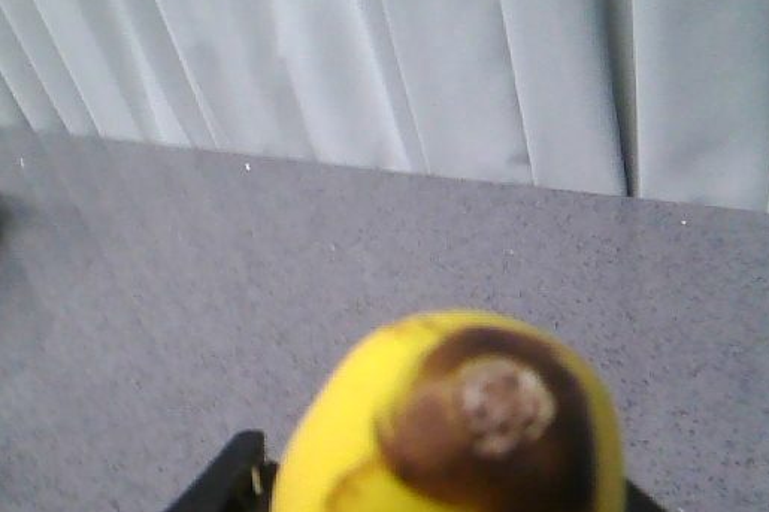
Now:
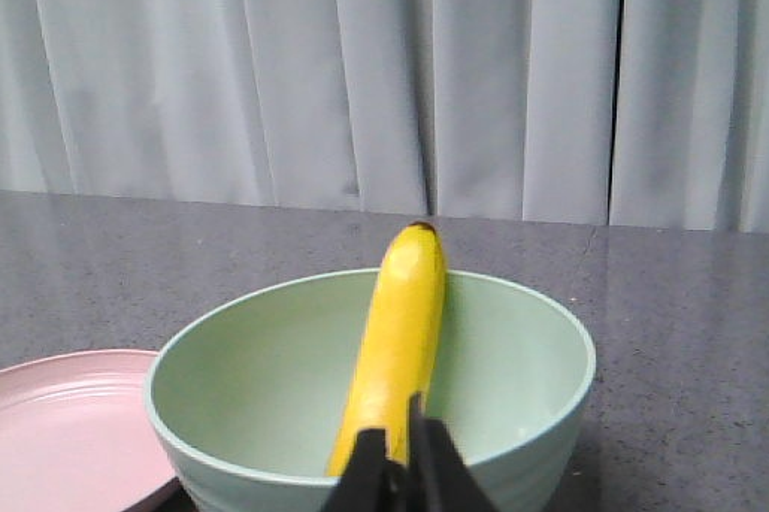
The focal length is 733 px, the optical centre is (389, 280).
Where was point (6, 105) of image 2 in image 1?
[133, 53]
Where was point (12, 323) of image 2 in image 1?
[124, 402]
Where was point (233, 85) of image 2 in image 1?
[364, 31]
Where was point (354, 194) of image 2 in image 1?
[524, 165]
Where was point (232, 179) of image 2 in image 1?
[375, 141]
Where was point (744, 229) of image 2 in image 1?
out of view
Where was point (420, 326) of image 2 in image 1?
out of view
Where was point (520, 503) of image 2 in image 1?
out of view
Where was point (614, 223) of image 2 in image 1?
out of view
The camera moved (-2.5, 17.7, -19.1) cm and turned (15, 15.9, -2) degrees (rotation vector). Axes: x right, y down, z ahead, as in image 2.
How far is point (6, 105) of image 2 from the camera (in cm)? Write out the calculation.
Same point in image 1: (133, 53)
Lens distortion: small
With the camera's turn undone = (133, 53) rotated by (-15, -15.9, 2) degrees = (-101, 222)
Disparity in y = 222 − 105 = 117 px
Pixels from centre = 222 − 280 = -58 px
Depth = (focal length × move down − pixels from centre × move ahead) / disparity = (733 × 17.7 − (-58) × (-19.1)) / 117 = (12974.1 − 1107.8) / 117 = 11866.3 / 117 = 101.4 cm
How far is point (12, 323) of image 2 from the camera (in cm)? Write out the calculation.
Same point in image 1: (124, 402)
Lens distortion: small
With the camera's turn undone = (124, 402) rotated by (-15, -15.9, 2) degrees = (-190, 639)
Disparity in y = 639 − 323 = 316 px
Pixels from centre = 639 − 280 = 359 px
Depth = (focal length × move down − pixels from centre × move ahead) / disparity = (733 × 17.7 − 359 × (-19.1)) / 316 = (12974.1 − (-6856.9)) / 316 = 19831 / 316 = 62.8 cm
